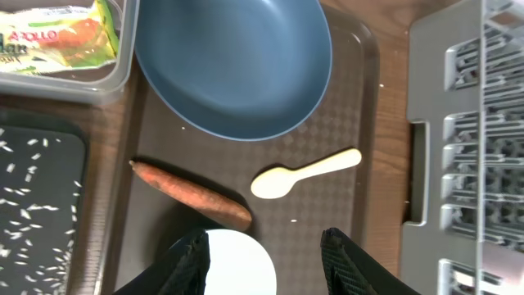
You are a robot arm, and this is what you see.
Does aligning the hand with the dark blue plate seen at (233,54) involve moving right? no
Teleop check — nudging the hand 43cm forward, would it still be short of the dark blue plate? no
